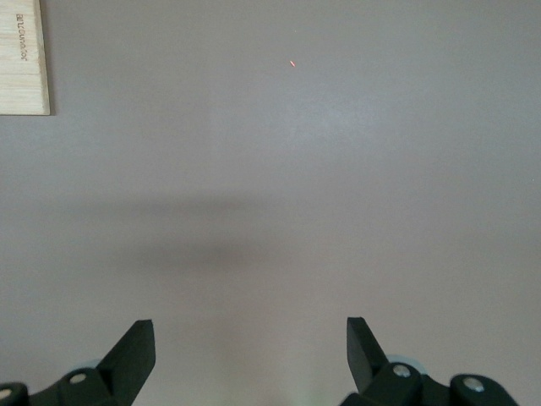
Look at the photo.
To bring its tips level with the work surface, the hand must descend 430 mm.
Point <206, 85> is 0 mm above the work surface.
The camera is 582 mm above the work surface.
